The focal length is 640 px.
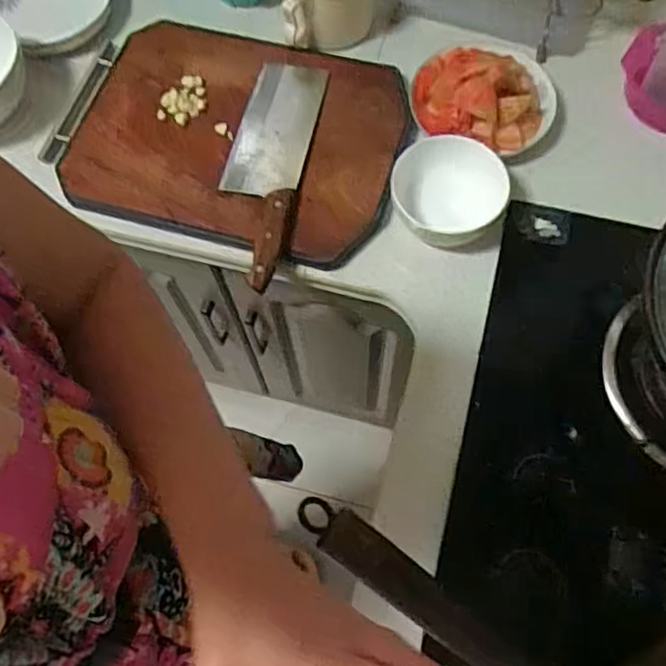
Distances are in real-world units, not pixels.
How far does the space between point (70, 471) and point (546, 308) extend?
1.918ft

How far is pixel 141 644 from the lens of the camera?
0.408 m

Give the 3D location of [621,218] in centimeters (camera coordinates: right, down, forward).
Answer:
(33.4, -13.3, 74.5)

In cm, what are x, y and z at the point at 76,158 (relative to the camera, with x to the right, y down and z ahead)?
(-31.4, -21.5, 78.9)

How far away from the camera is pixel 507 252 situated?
2.486 feet

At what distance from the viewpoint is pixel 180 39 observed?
0.861 m

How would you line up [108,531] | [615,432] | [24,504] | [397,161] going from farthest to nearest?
[397,161], [615,432], [108,531], [24,504]

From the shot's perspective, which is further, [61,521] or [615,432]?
[615,432]

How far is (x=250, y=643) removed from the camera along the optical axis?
27.9 cm

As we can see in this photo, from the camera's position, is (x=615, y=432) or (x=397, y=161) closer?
(x=615, y=432)

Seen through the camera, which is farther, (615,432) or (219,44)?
(219,44)

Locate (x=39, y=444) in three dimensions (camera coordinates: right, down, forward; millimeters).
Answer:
(-126, 48, 277)

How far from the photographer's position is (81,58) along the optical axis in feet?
2.813

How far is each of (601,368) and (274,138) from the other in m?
0.459

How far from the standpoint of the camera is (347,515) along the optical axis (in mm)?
440

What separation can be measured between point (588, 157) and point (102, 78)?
638 mm

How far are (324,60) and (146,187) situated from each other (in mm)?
275

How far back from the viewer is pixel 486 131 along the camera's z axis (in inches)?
30.64

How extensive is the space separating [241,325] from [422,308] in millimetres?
376

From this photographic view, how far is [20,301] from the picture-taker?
0.290 metres

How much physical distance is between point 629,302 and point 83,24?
796mm

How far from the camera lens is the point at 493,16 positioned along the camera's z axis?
83.1 centimetres

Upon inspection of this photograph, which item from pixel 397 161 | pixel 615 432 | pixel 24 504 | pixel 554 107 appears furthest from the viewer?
pixel 554 107
